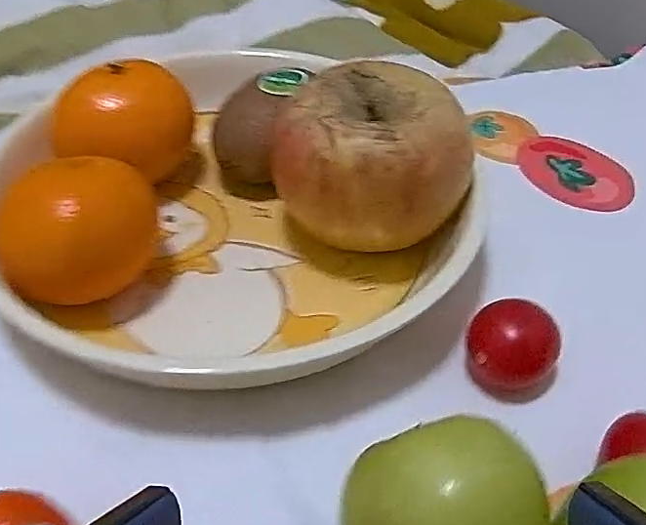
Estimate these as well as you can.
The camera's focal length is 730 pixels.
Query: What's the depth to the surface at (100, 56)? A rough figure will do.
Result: 727 mm
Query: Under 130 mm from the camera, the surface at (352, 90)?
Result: No
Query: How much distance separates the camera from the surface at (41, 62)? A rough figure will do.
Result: 721 mm
